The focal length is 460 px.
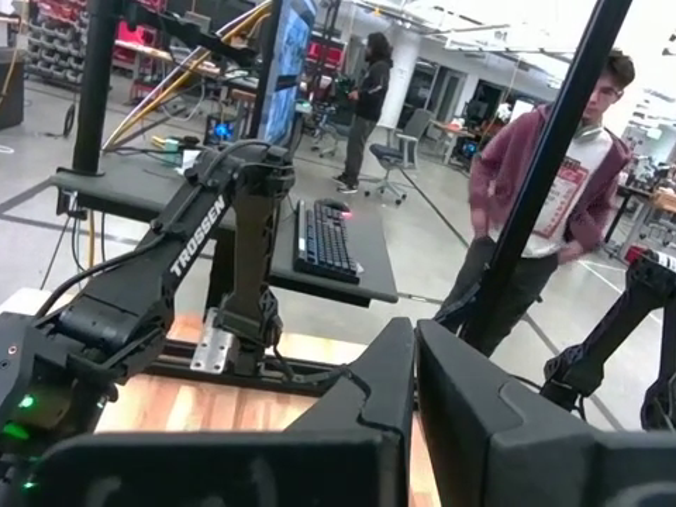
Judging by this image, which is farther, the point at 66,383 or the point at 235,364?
the point at 235,364

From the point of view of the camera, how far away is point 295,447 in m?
0.035

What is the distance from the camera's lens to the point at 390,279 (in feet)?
3.982

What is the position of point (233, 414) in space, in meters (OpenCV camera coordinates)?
(-0.169, 0.262, 0.752)

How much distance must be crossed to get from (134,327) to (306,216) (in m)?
1.043

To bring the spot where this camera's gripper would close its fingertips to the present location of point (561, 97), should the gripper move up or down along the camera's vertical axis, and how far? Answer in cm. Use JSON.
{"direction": "up", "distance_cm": 22.8}

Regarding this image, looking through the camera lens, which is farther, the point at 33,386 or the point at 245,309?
the point at 245,309

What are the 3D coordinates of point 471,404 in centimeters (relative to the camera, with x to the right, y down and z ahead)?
(1.9, 2.2, 6.4)

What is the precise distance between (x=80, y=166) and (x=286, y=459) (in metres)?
1.234

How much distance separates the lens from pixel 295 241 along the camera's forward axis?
4.037 feet

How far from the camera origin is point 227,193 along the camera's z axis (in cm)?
48.4

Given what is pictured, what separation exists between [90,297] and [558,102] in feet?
1.927

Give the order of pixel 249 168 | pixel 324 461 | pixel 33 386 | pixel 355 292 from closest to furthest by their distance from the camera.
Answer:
pixel 324 461
pixel 33 386
pixel 249 168
pixel 355 292

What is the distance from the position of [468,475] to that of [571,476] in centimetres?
3.0

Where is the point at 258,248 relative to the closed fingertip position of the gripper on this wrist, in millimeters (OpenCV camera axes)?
(-119, -26, 485)

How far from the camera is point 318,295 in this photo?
44.10 inches

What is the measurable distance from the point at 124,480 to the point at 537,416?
0.049 metres

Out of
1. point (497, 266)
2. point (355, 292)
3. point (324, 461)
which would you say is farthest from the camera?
point (355, 292)

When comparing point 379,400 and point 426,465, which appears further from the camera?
point 426,465

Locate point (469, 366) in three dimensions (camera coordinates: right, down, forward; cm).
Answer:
(2.2, 1.9, 7.6)

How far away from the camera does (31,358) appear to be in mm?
315

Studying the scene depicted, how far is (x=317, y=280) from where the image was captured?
110.8 cm

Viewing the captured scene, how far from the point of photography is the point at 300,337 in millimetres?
963

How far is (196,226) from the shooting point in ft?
1.458

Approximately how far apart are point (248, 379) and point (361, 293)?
38.5 centimetres

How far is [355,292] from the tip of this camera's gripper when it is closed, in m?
1.003

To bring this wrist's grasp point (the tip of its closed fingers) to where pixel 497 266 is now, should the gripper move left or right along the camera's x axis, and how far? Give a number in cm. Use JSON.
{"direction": "right", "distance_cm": 23.6}
